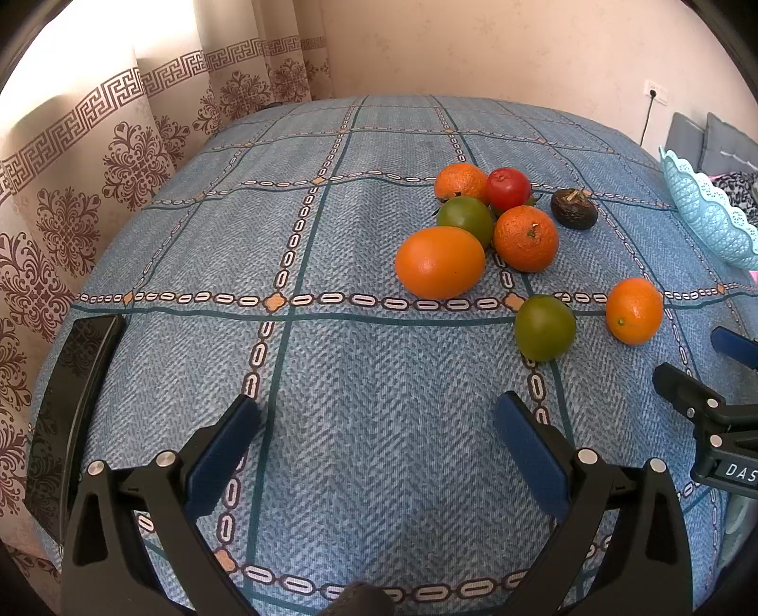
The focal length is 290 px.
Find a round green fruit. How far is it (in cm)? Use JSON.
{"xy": [545, 323], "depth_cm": 10.6}
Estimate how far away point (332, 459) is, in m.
0.100
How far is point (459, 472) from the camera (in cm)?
9.5
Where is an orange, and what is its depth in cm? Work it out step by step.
Location: (440, 261)
Edge pixels: (426, 228), (454, 296)
Size in the image = √((454 − 426)² + (296 − 228)²) = 74 px
Physical size ≈ 3.5 cm
Distance = focal length × physical size ÷ size in the image = 290 × 3.5 ÷ 74 = 13.7 cm
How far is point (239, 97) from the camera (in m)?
0.473
